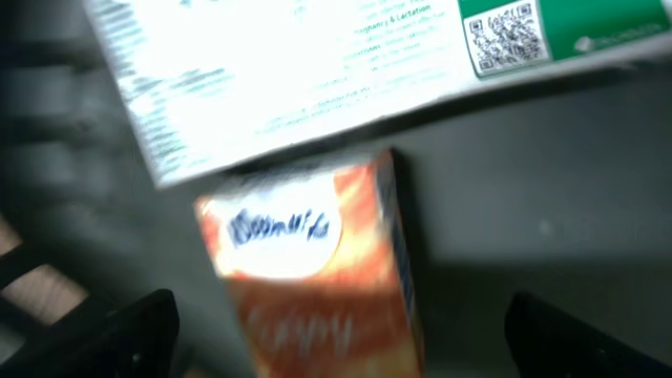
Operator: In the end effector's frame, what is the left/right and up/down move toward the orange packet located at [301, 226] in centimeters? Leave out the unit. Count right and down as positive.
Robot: [-0.9, -2.5]
